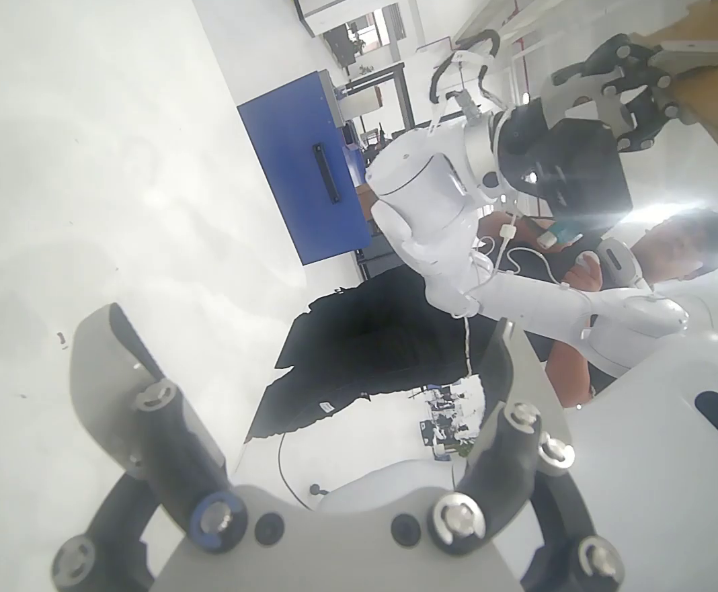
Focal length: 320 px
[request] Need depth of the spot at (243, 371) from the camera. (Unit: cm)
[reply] 39.5
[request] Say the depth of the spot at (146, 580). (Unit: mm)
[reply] 61
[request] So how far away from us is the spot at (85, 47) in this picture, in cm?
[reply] 27.0
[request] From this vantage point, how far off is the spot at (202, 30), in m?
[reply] 0.522
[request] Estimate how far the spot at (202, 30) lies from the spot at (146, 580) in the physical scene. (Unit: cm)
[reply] 72.4
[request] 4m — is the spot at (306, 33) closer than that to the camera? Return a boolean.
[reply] false
